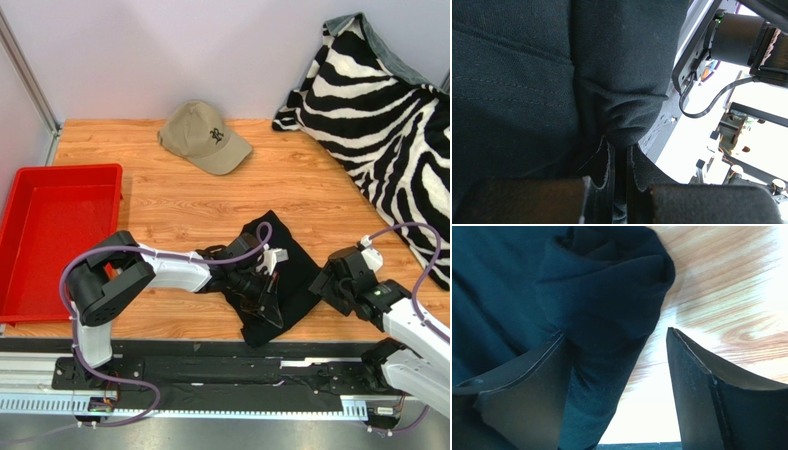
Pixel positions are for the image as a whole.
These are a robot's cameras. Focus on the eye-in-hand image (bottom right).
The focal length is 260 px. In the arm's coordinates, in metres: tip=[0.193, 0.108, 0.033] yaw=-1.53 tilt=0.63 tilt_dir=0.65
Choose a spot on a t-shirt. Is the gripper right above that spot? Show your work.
T-shirt: pixel (602, 288)
Going straight down, the gripper lands at: (619, 335)
Error right in the image ≈ -0.003 m
Error up in the image ≈ 0.032 m
Image right, in the arm's axes = (cos(yaw), sin(yaw)) = (cos(-1.53), sin(-1.53)) = (0.041, -0.999)
Image up, in the arm's axes = (-sin(yaw), cos(yaw)) = (0.999, 0.041)
Move = error right × image right + error up × image up = -0.003 × (0.041, -0.999) + 0.032 × (0.999, 0.041) = (0.032, 0.004) m
Goal = tip + move = (0.193, 0.108) + (0.032, 0.004) = (0.225, 0.112) m
Length of the move = √(0.032² + 0.004²) = 0.032 m
Lined up (within 0.02 m)? 0.032 ≥ 0.02, so no
